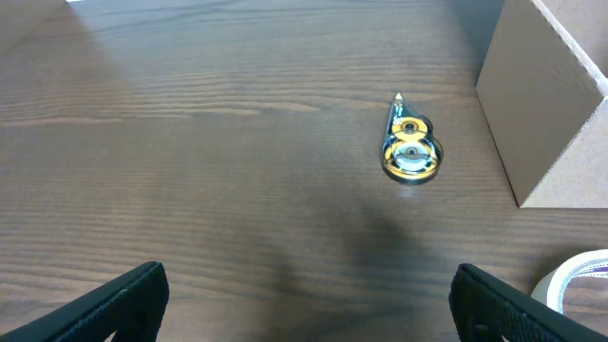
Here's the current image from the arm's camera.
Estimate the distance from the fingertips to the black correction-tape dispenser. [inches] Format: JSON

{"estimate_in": 7.1}

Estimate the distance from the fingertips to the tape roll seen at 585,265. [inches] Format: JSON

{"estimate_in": 6.8}

